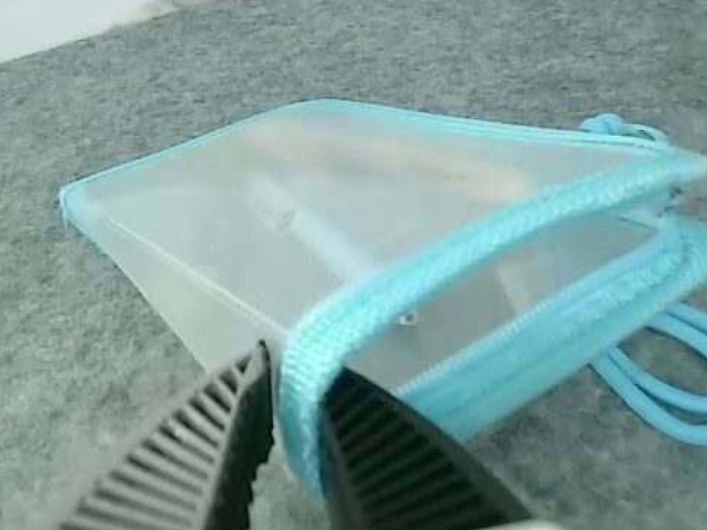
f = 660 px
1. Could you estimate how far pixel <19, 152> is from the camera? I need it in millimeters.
329mm
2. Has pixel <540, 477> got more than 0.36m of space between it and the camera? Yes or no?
no
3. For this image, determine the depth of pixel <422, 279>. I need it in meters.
0.125m
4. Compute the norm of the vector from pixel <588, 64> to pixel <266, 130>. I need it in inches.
6.3in
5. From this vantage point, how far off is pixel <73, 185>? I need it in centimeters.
30.2cm
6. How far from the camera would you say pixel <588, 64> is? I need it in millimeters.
324mm
